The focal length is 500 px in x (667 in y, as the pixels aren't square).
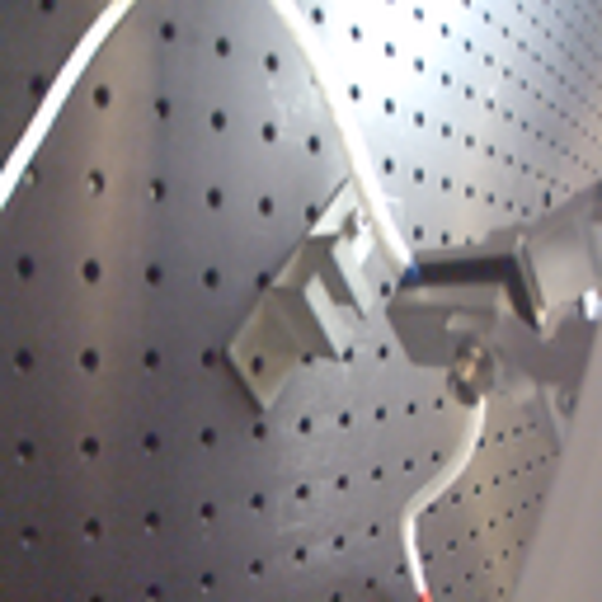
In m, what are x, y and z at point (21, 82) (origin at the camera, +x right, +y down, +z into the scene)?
(-0.102, -0.060, 0.151)

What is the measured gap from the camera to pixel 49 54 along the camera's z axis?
0.156 metres

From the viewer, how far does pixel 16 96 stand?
0.150 metres

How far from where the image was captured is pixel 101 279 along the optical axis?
173 mm

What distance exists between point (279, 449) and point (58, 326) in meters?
0.107

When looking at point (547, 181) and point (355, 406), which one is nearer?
point (355, 406)

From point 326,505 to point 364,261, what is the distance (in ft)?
0.311

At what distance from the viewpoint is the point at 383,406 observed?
261 millimetres

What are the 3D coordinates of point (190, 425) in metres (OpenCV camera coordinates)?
(-0.047, 0.037, 0.196)

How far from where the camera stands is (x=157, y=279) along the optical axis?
0.200 meters

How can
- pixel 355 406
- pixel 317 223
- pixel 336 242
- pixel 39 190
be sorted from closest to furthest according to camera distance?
pixel 39 190
pixel 336 242
pixel 317 223
pixel 355 406

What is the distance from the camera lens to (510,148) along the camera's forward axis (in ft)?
1.092

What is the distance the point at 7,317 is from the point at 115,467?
5.9 cm

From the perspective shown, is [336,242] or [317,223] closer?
[336,242]

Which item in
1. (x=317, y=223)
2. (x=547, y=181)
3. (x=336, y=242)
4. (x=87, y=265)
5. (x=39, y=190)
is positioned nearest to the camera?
(x=39, y=190)

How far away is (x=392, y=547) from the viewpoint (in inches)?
10.66

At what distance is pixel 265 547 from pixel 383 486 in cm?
7.6

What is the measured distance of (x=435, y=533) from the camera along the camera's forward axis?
0.294 m

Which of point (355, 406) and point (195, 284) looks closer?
point (195, 284)

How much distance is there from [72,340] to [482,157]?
26.2 centimetres

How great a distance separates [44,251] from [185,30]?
0.288ft

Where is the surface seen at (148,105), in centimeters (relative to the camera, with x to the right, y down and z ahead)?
(-6.1, -5.8, 18.0)

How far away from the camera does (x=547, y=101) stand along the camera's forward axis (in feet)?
1.220
